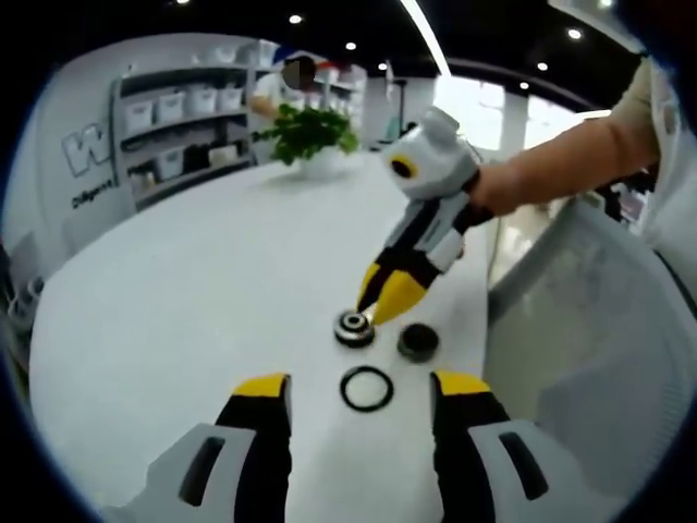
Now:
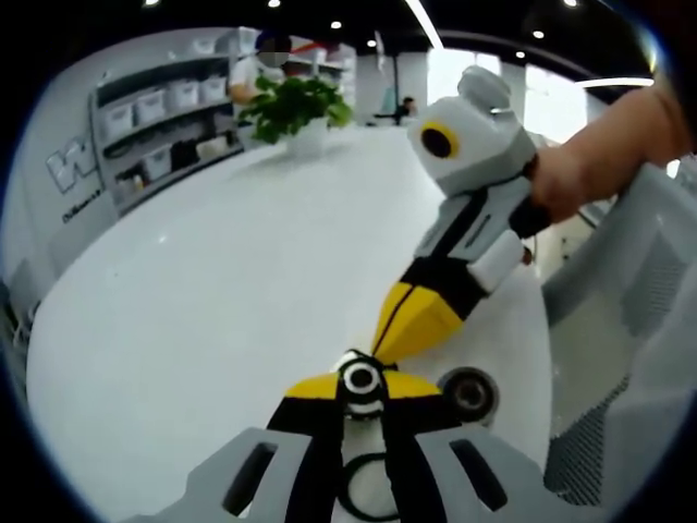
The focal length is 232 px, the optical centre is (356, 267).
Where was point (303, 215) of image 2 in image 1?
[317, 229]
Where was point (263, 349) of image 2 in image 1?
[294, 309]
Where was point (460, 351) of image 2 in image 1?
[418, 317]
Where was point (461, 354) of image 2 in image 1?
[419, 319]
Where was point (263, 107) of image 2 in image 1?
[282, 130]
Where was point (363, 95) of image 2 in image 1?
[369, 118]
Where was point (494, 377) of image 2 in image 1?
[441, 334]
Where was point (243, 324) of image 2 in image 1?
[279, 295]
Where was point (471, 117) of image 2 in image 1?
moved
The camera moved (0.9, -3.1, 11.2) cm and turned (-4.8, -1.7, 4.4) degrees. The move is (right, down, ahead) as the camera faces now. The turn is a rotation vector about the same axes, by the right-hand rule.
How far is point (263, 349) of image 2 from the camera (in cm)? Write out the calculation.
In image 1: (294, 309)
Lens distortion: too large to triangulate
Depth by eye: about 16.0 cm
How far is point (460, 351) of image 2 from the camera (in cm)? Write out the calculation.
In image 1: (418, 317)
Lens distortion: too large to triangulate
Depth by eye: about 14.8 cm
